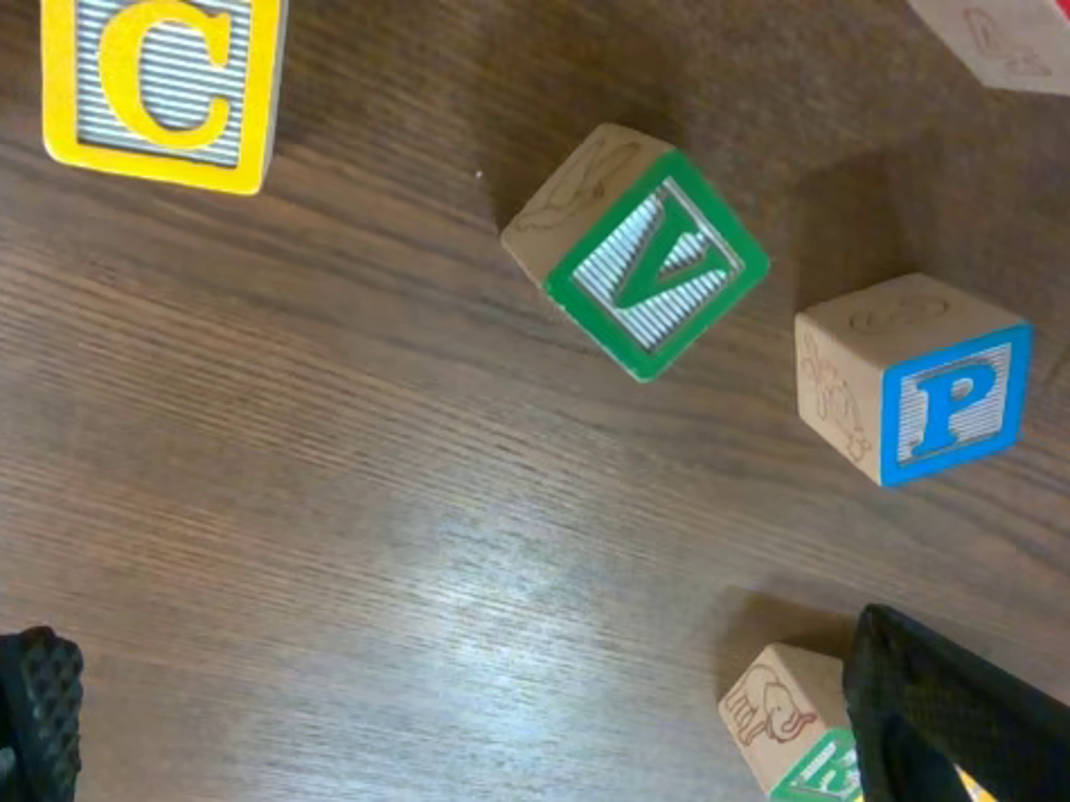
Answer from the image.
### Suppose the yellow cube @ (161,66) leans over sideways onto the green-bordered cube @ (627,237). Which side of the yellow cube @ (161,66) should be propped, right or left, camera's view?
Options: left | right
right

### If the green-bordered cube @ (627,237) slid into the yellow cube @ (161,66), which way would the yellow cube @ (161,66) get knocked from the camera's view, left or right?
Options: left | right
left

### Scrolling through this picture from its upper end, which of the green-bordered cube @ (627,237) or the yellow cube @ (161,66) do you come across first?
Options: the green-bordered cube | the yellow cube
the yellow cube

